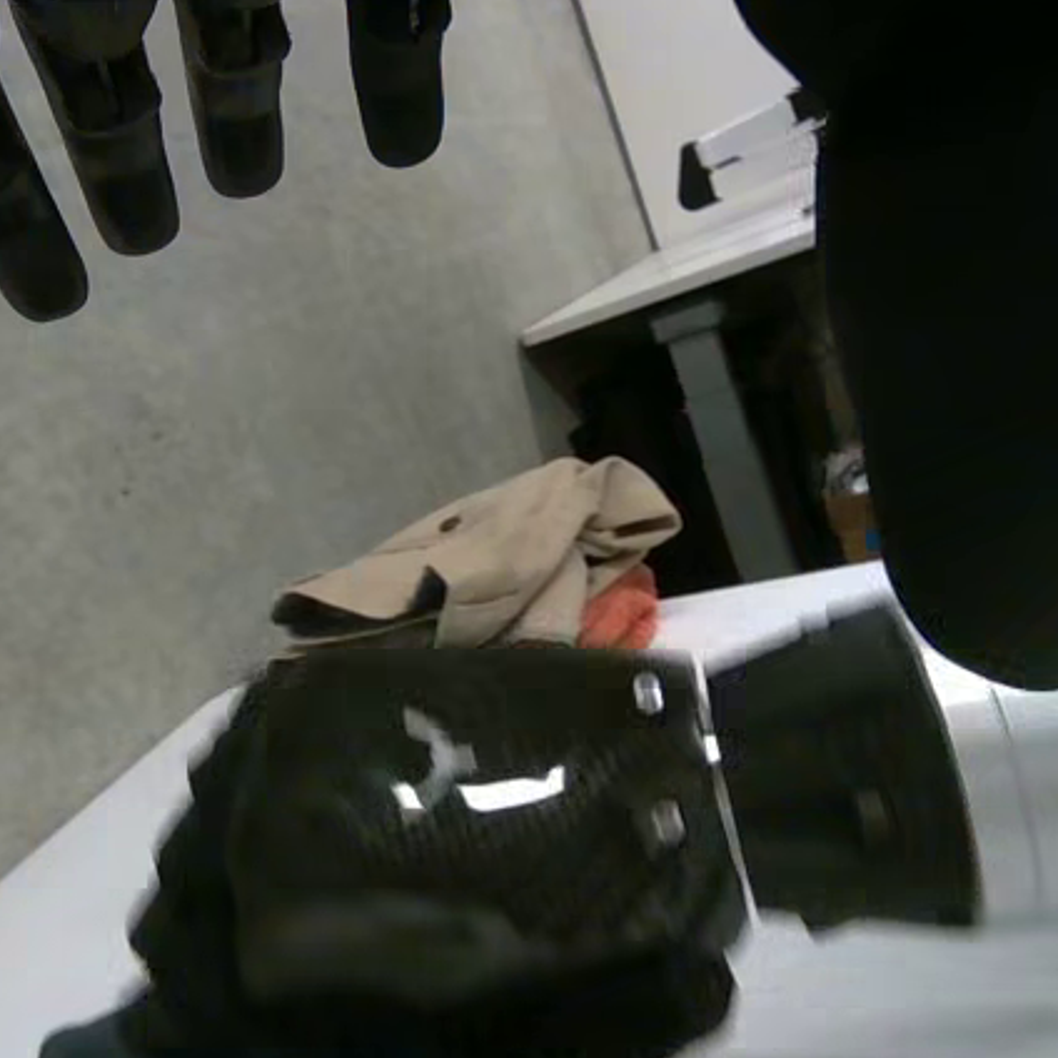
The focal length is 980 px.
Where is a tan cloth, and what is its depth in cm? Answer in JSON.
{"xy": [507, 565], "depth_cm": 55.2}
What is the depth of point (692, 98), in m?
2.33
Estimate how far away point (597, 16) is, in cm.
235.1
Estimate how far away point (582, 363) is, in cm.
189.4
